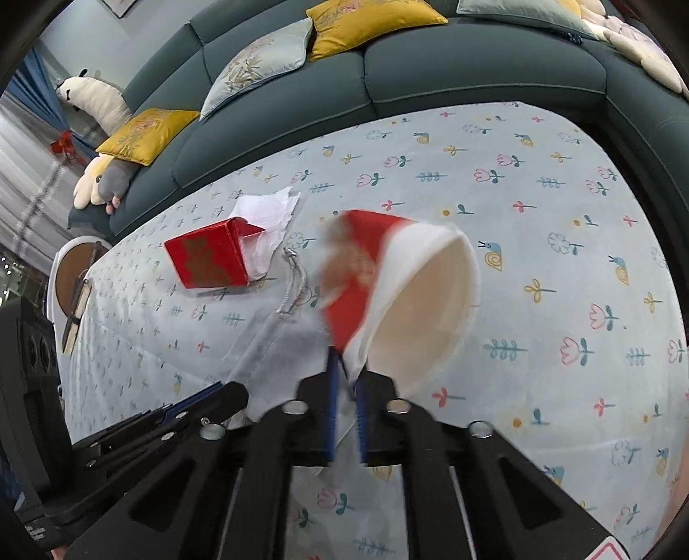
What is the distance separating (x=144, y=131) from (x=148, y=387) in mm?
1206

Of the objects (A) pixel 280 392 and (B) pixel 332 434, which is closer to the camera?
(B) pixel 332 434

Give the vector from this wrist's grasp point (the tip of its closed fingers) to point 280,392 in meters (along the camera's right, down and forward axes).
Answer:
(-0.043, 0.030, 0.032)

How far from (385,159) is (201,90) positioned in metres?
1.315

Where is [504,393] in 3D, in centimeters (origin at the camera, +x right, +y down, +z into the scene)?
(8.2, 5.3, 11.3)

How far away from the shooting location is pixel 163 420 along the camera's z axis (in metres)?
0.119

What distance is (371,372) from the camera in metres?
0.099

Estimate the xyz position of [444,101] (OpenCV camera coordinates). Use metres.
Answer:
(0.230, -0.441, 0.479)

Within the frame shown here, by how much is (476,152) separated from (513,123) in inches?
2.64

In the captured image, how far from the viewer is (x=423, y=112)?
0.753 feet

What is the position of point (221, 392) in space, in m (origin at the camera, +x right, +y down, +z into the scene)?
(-0.073, 0.061, 0.137)

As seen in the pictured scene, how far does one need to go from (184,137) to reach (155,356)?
3.332 feet

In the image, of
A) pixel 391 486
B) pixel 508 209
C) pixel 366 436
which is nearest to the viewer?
pixel 366 436

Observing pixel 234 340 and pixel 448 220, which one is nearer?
pixel 448 220

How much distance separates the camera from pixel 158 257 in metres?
0.314

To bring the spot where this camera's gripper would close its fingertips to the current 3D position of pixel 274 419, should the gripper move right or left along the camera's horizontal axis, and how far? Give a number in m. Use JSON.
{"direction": "left", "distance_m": 0.022}

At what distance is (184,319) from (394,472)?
231 mm

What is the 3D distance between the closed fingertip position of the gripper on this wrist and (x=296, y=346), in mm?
55

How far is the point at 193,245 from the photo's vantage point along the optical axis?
193 millimetres

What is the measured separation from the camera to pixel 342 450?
0.434ft

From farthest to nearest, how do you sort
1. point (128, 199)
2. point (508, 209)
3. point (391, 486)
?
point (128, 199)
point (508, 209)
point (391, 486)

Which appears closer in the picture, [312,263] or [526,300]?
[526,300]

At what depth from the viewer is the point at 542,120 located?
17.0 centimetres

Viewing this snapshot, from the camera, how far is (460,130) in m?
0.200

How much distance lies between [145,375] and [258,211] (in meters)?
0.224

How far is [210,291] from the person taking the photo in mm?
232

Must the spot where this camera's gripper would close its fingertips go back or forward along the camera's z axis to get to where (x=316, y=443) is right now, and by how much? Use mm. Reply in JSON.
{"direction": "back", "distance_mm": 63}
